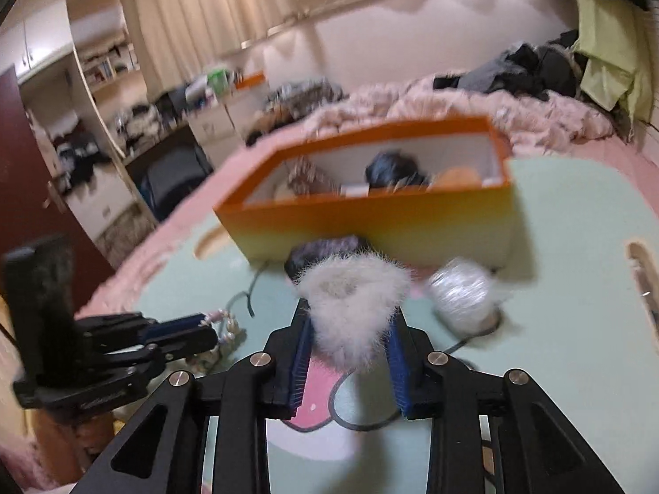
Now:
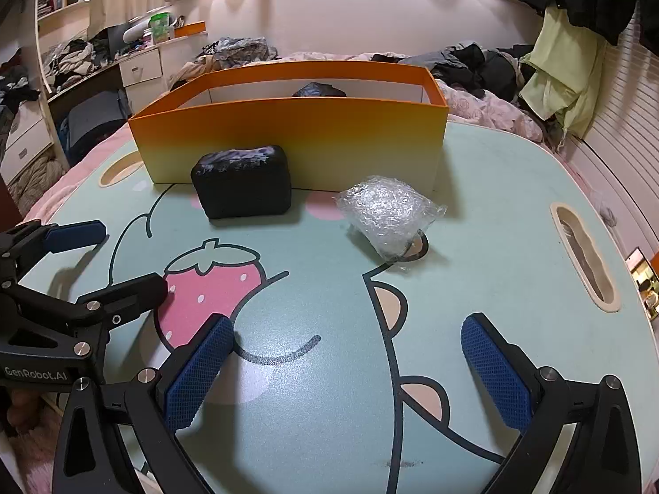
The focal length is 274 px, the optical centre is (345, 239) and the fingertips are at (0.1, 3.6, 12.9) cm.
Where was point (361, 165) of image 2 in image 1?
[439, 244]
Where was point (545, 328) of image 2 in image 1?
[605, 387]
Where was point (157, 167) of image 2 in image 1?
[248, 249]
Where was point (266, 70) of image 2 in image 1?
[335, 138]
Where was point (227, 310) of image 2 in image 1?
[328, 387]
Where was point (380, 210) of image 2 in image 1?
[457, 298]
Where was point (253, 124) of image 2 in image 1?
[334, 216]
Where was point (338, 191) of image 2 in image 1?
[421, 267]
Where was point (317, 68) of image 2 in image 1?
[384, 133]
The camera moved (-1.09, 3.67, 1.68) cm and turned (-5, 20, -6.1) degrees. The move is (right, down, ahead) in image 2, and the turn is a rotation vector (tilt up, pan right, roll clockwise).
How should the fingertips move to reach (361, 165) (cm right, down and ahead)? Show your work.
Same point in image 1: (439, 244)
Lens distortion: small
Without the rotation = (439, 244) rotated by (5, -20, 6.1) degrees = (340, 225)
Shift in y = 225 - 165 = 60 px
Pixels from centre = 225 - 239 = -14 px
Depth = (focal length * move down - pixels from centre * move ahead) / shift = (274 * 3.67 - (-14) * 1.68) / 60 = (1005.58 - (-23.52)) / 60 = 1029.1 / 60 = 17.2 cm
Right of the camera = (x - centre x) * depth / focal length = (361 - 345) * 17.2 / 274 = 1.0 cm
Down from the camera = (y - centre y) * depth / focal length = (165 - 239) * 17.2 / 274 = -4.6 cm
From the fingertips = (right, down, depth) - fingertips = (1.0, -4.6, 17.2) - (0.1, 3.6, 12.9) = (0.9, -8.2, 4.3) cm
Between the fingers? no
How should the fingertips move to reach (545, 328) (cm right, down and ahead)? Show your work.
Same point in image 1: (605, 387)
Lens distortion: too large to triangulate
Depth: about 11.5 cm
Right of the camera: about 10.9 cm
Down from the camera: about 4.9 cm
From the fingertips = (right, down, depth) - fingertips = (10.9, 4.9, 11.5) - (0.1, 3.6, 12.9) = (10.8, 1.3, -1.4) cm
Between the fingers? no
